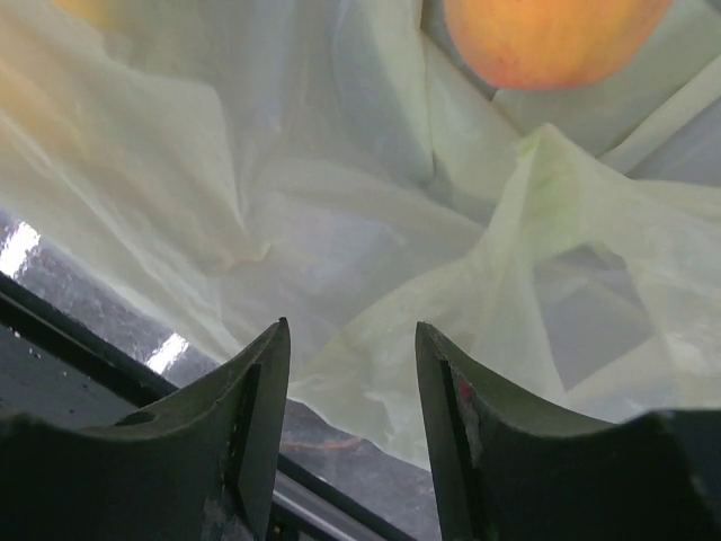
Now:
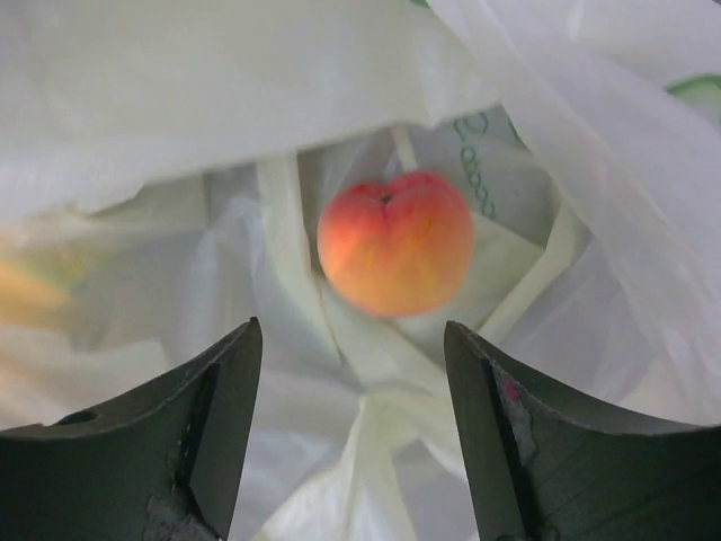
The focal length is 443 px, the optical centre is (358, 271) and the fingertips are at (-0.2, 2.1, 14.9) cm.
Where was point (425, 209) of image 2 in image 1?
out of view
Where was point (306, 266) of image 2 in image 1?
[412, 16]
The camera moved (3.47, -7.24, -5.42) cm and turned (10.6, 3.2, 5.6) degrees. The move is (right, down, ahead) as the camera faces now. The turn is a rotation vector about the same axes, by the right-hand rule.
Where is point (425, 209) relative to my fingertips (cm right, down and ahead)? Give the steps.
Match in image 1: out of view, so can't triangulate
Estimated depth ~ 20.0 cm
Right of the camera = (x - centre x) * depth / focal length = (425 - 358) * 20.0 / 443 = 3.0 cm
Down from the camera = (y - centre y) * depth / focal length = (209 - 271) * 20.0 / 443 = -2.8 cm
Offset = (right, down, depth) - fingertips = (3.0, -2.8, 20.0) - (-0.2, 2.1, 14.9) = (3.2, -4.9, 5.1) cm
Between the fingers? no
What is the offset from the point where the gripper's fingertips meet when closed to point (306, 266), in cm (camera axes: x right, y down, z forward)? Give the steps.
Match in image 1: (412, 16)
Lens distortion: small
With the camera's turn undone = (412, 16) rotated by (-10.6, -3.2, -5.6) degrees = (364, 114)
Parallax in y = 114 - 266 = -152 px
Pixels from centre = 114 - 271 = -157 px
Depth = (focal length * move down - pixels from centre * move ahead) / parallax = (443 * (-7.24) - (-157) * (-5.42)) / (-152) = (-3207.32 - 850.94) / (-152) = -4058.26 / (-152) = 26.7 cm
Right of the camera = (x - centre x) * depth / focal length = (306 - 358) * 26.7 / 443 = -3.1 cm
Down from the camera = (y - centre y) * depth / focal length = (266 - 271) * 26.7 / 443 = -0.3 cm
Offset = (right, down, depth) - fingertips = (-3.1, -0.3, 26.7) - (-0.2, 2.1, 14.9) = (-2.9, -2.4, 11.8) cm
Between the fingers? no
